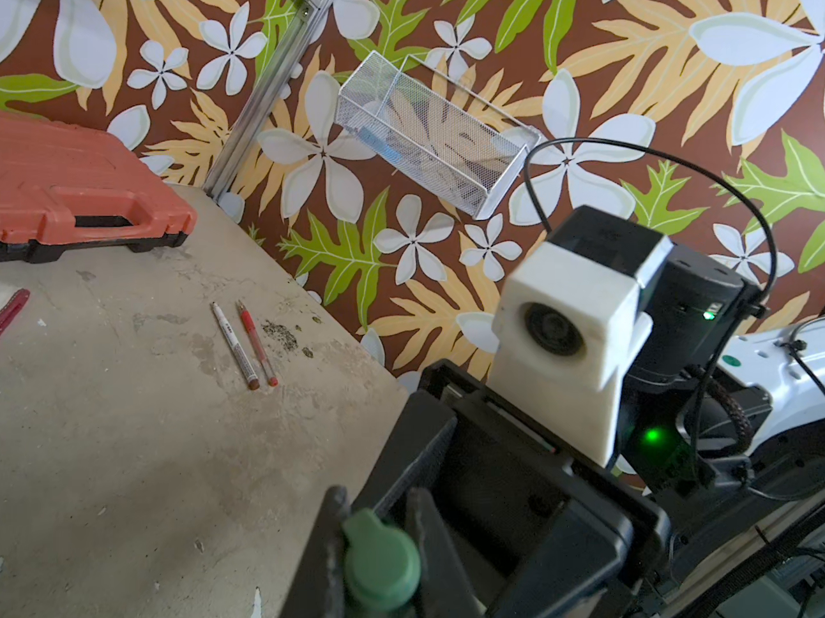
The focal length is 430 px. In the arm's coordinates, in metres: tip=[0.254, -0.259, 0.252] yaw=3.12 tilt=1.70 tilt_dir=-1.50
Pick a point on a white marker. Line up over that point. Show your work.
White marker: at (234, 345)
Spot straight below the gripper: below the picture
Error right in the picture ≈ -0.049 m
Error up in the picture ≈ 0.376 m
Picture right, in the arm's axes = (cos(yaw), sin(yaw)) = (cos(3.12), sin(3.12)) = (-1.000, 0.022)
Picture up, in the arm's axes = (-sin(yaw), cos(yaw)) = (-0.022, -1.000)
Move = error right × picture right + error up × picture up = -0.049 × (-1.000, 0.022) + 0.376 × (-0.022, -1.000) = (0.041, -0.377) m
Target = tip + move = (0.254, -0.259) + (0.041, -0.377) = (0.295, -0.636) m
Length of the move = √(0.041² + (-0.377)²) = 0.379 m
Lined up before moving (within 0.02 m)? 0.379 ≥ 0.02, so no
